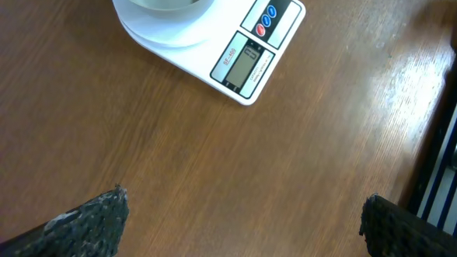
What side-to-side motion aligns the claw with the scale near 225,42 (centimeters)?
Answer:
Roughly 2.8 centimeters to the left.
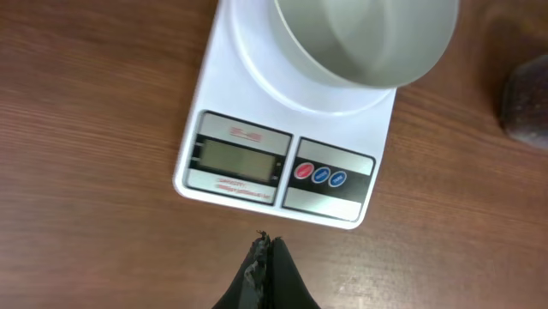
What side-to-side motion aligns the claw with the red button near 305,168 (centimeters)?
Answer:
Roughly 2.4 centimeters to the right.
